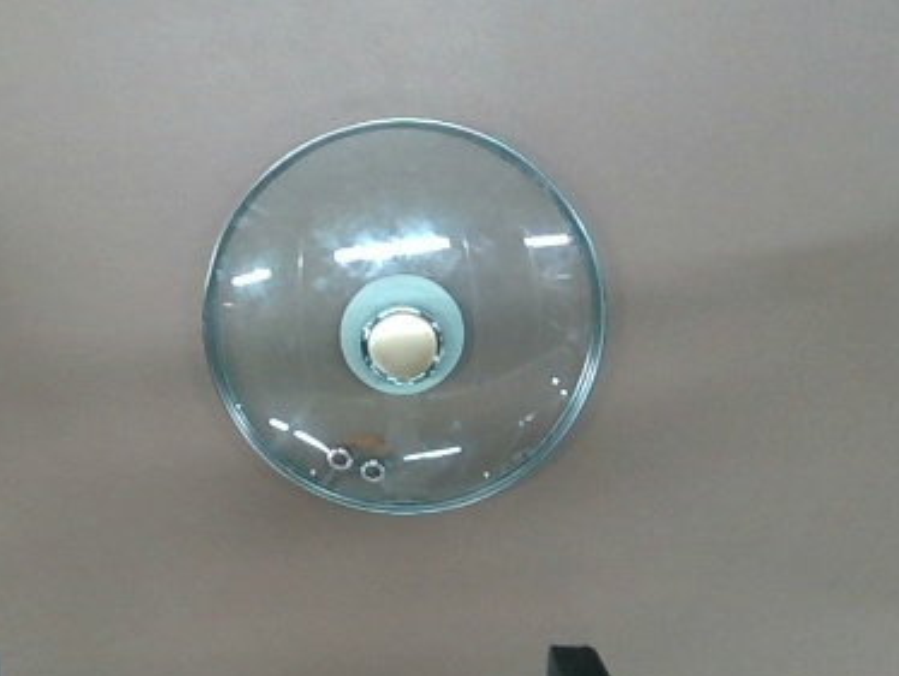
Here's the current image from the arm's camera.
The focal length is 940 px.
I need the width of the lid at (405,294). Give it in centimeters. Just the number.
23.5
